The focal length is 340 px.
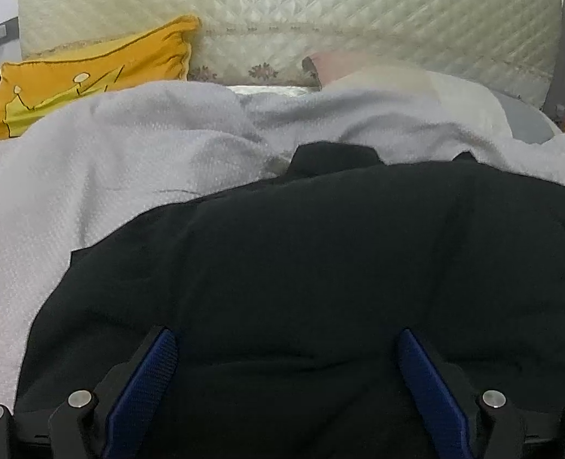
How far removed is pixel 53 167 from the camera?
1.053 ft

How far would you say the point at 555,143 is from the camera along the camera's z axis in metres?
0.53

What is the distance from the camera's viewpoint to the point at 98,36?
0.73 m

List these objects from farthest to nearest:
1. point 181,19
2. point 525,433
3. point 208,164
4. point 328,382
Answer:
point 181,19 → point 208,164 → point 328,382 → point 525,433

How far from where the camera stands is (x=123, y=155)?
1.161 ft

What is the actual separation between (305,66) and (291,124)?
47.2cm

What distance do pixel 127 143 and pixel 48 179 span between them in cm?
10.6

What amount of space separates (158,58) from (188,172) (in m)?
0.49

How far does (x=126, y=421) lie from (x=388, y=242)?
0.365 ft

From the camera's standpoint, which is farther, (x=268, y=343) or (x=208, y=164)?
(x=208, y=164)

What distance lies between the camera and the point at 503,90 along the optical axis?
0.84 metres

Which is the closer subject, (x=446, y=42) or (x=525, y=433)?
(x=525, y=433)

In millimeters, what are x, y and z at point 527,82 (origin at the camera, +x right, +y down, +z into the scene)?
(814, -501, 821)

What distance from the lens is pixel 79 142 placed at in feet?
1.16

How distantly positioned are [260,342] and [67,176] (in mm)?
323

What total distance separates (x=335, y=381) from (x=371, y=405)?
0.01m

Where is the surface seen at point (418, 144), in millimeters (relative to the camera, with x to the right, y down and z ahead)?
(183, -117, 421)

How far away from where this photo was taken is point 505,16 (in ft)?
2.29

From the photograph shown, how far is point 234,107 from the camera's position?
14.69 inches

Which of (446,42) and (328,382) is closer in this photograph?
(328,382)

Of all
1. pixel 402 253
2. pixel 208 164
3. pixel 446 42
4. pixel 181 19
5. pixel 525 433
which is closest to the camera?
pixel 525 433

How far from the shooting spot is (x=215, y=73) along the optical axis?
2.731 feet

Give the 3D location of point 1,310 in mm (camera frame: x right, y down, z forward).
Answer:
(-236, 65, 203)
